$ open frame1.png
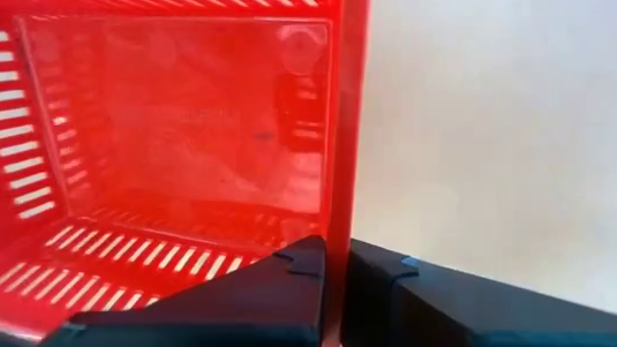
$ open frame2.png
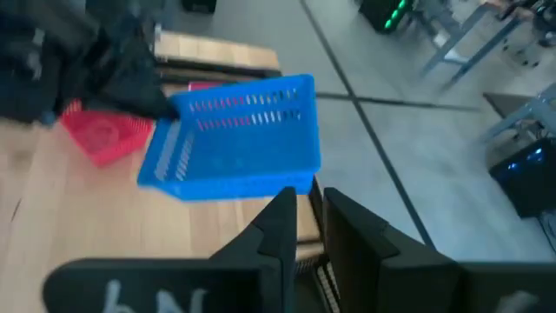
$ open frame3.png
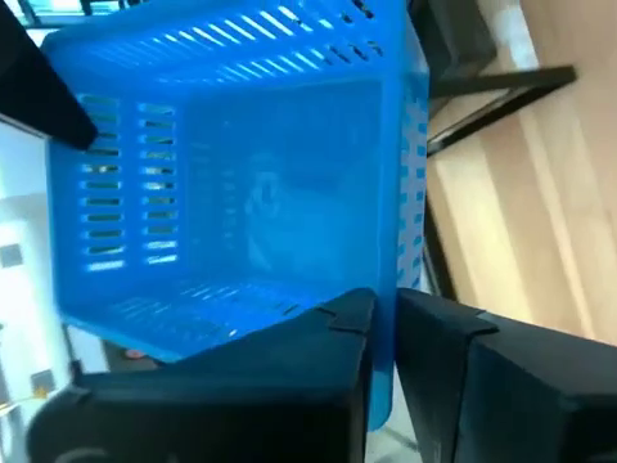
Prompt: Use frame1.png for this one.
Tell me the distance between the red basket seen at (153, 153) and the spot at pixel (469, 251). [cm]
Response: About 17.3 cm.

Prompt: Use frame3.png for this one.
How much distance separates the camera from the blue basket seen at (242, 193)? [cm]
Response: About 19.6 cm.

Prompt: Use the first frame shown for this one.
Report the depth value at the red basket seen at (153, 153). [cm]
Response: About 19.6 cm.

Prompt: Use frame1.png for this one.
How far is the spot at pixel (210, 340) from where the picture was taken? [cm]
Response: About 3.4 cm.

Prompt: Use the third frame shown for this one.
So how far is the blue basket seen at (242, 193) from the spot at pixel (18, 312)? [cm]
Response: About 235.9 cm.

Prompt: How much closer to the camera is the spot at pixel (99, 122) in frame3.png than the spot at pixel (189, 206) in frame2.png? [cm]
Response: 30.5 cm.

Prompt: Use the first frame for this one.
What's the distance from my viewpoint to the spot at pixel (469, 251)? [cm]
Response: About 19.1 cm.

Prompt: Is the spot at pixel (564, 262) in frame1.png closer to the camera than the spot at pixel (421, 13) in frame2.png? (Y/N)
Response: Y.

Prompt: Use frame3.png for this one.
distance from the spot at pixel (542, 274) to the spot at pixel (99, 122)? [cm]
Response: About 33.7 cm.

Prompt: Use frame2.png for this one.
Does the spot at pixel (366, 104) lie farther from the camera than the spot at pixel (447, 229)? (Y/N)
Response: Y.

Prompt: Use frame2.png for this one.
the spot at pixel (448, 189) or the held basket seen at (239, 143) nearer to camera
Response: The held basket seen at (239, 143).

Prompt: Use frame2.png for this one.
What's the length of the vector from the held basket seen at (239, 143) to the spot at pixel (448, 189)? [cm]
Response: About 232.5 cm.

